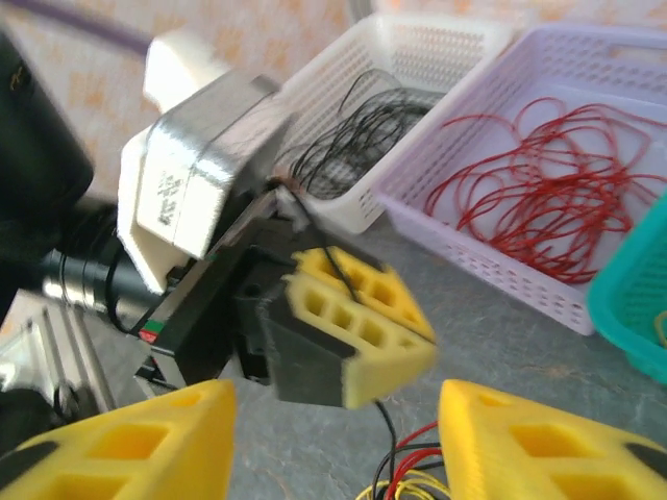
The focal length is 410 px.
fingertip-to-teal perforated plastic basket at <628, 291> distance (inches): 12
